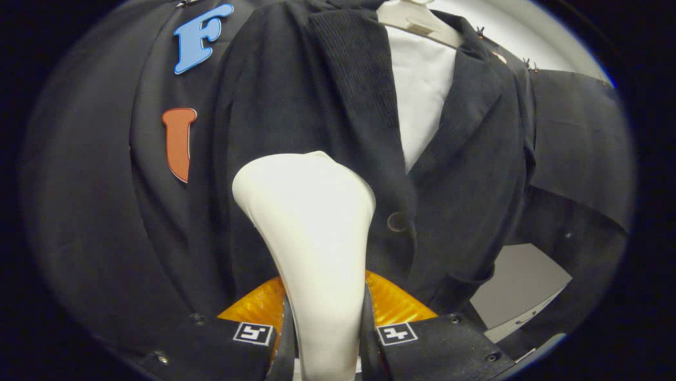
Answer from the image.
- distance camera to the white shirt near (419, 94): 0.162 meters.
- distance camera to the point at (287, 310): 0.087 meters.
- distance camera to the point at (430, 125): 0.169 meters.
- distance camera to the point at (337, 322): 0.086 meters.
